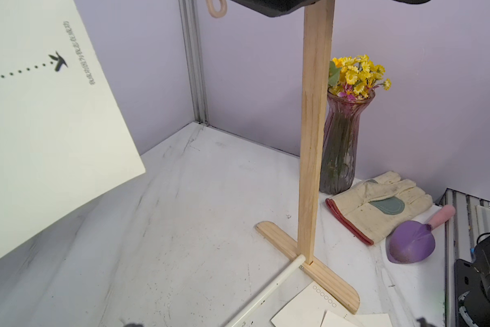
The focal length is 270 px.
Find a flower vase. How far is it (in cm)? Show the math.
Position in the image: (342, 123)
Endpoints: (342, 191), (350, 100)
Size in pixels = sqrt((350 - 342)**2 + (191 - 100)**2) = 91 px
Physical size ~ 19.6 cm
Depth = focal length * physical size / size in pixels = 270 * 19.6 / 91 = 58.2 cm
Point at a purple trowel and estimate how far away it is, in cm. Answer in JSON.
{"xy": [409, 241], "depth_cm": 51.4}
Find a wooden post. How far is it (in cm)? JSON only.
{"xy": [318, 14], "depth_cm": 25.7}
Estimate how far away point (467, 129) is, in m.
0.589
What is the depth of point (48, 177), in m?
0.149
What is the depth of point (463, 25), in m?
0.500
